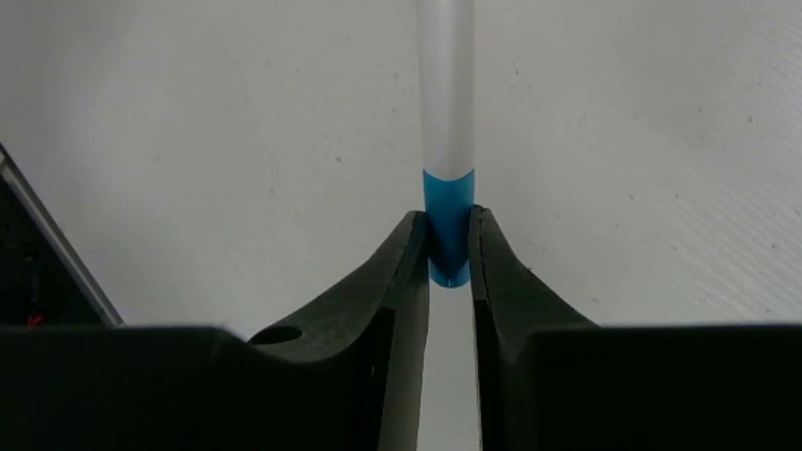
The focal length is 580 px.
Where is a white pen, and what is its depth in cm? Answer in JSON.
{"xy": [443, 12], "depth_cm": 12.4}
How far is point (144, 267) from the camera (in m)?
0.422
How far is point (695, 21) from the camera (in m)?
0.269
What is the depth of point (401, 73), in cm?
33.5
